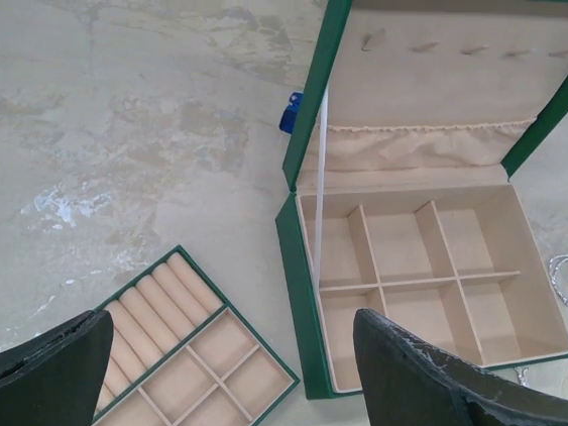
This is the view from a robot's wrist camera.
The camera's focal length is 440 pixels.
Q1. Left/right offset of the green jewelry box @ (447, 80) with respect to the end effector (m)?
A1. right: 0.156 m

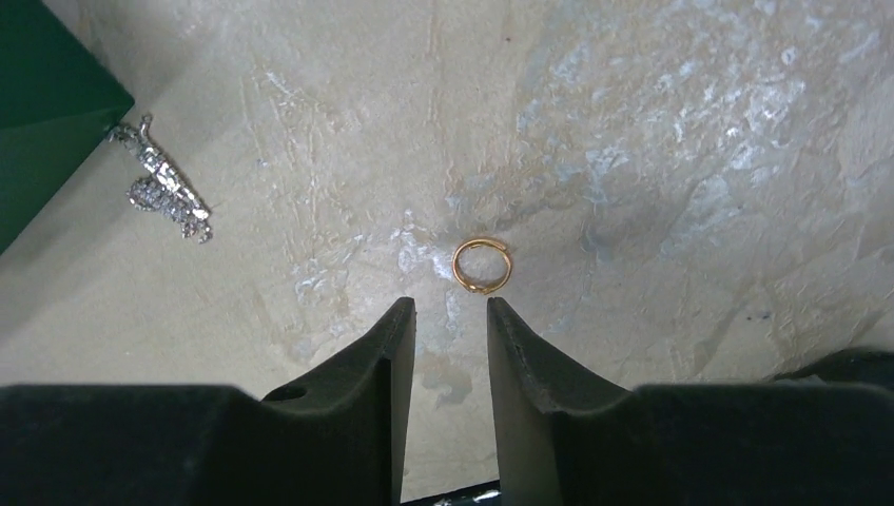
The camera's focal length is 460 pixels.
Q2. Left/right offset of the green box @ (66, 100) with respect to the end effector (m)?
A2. left: 0.119 m

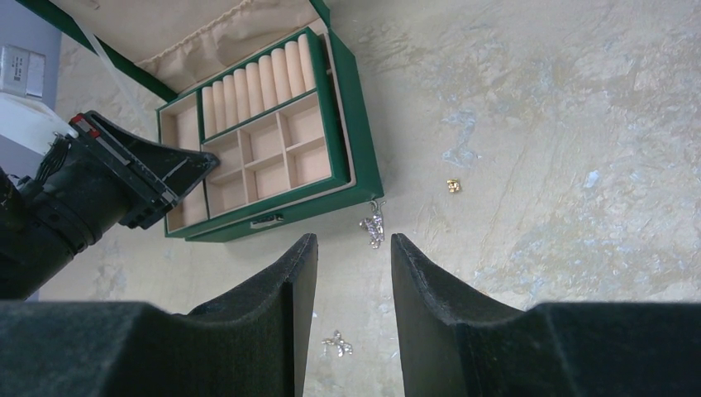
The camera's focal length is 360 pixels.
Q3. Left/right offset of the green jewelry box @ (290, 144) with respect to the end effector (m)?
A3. left: 0.067 m

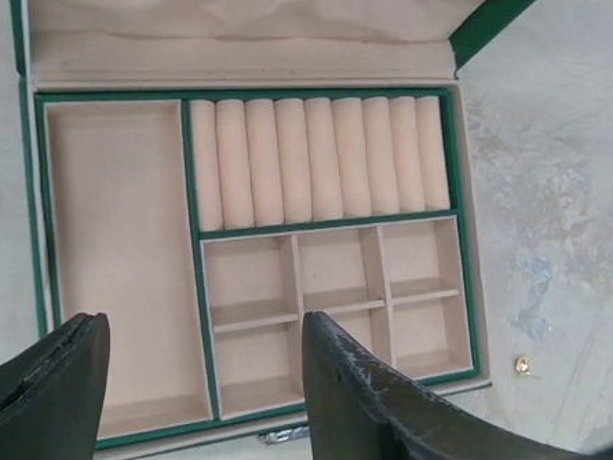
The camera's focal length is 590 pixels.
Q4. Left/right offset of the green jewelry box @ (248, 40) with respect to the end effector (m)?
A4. right: 0.015 m

